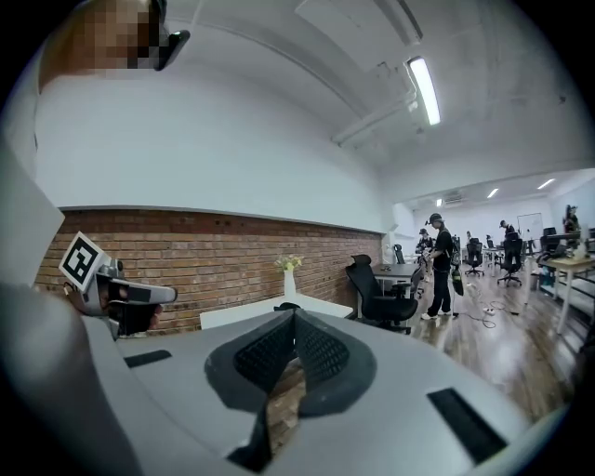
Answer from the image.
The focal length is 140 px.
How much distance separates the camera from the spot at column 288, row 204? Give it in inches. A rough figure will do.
The spot at column 288, row 204 sits about 48 inches away.
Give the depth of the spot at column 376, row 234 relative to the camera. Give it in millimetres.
Maybe 2729 millimetres.
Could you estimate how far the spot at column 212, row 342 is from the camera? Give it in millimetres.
It's roughly 56 millimetres from the lens.
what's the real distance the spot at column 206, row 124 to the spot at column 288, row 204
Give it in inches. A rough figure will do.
The distance is about 38 inches.
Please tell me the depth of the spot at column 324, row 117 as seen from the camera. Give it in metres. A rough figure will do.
I'd say 1.75 metres.
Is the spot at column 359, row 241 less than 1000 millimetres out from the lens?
no
